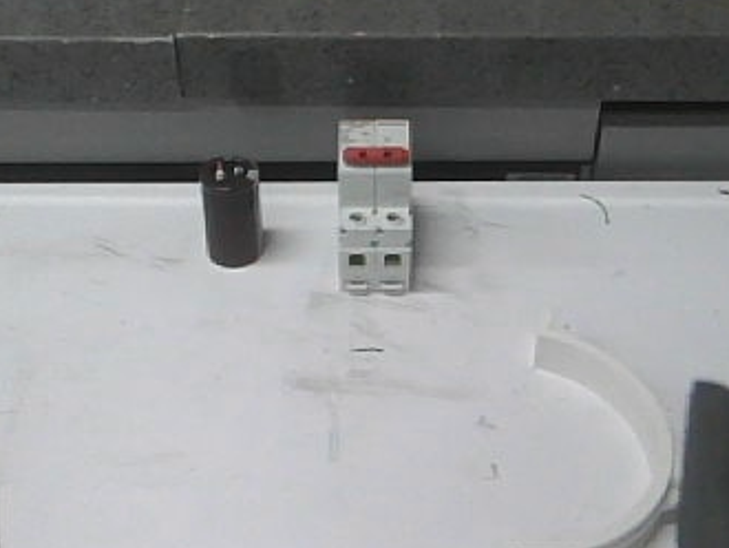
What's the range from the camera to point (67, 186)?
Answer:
~0.613 metres
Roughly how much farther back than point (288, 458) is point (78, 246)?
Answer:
~0.106 metres
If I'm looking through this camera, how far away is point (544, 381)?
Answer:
~0.501 metres
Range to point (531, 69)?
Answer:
~0.561 metres
